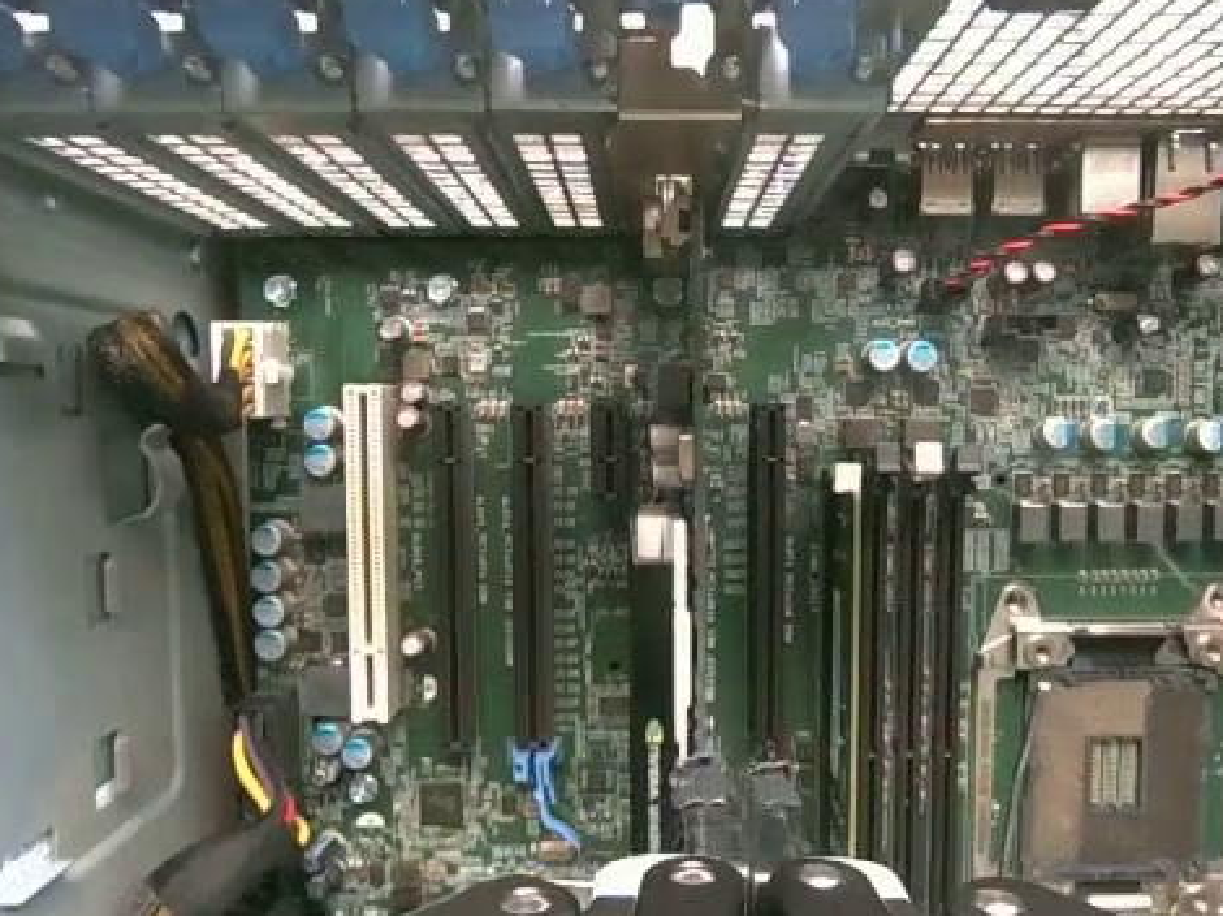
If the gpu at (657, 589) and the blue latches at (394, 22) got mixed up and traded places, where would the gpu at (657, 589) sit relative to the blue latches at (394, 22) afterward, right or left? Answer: Left.
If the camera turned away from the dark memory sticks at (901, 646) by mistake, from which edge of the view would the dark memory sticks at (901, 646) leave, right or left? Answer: Right.
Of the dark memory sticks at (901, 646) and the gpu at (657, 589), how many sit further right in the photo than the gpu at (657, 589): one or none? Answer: One.
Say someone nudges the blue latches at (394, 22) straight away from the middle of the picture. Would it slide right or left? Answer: Left.
